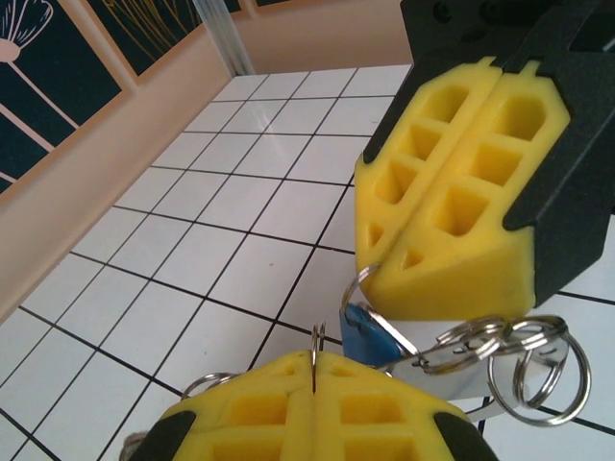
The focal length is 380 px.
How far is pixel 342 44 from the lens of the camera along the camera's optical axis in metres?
0.730

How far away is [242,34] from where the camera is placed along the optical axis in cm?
81.8

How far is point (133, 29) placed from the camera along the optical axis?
66.8 cm

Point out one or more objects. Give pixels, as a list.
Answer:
- keyring (316,349)

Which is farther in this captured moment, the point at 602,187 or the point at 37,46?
the point at 37,46

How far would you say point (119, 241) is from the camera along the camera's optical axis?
22.30 inches

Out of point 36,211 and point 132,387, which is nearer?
point 132,387

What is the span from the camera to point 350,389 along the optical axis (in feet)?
0.236

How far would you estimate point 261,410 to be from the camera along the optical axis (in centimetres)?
7.3

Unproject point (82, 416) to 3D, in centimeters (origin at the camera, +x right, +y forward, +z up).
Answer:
(-23.0, 38.7, -18.9)

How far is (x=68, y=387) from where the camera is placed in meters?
0.416

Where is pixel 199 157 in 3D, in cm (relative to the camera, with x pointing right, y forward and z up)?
(-18.3, 65.4, 13.1)

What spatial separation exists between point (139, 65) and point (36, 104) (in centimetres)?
19.7

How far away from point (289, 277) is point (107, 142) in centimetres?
45.6

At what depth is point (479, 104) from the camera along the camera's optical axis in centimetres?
9.0

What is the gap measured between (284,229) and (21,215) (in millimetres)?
413

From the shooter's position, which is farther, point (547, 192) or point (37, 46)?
point (37, 46)

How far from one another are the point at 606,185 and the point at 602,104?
2.0cm
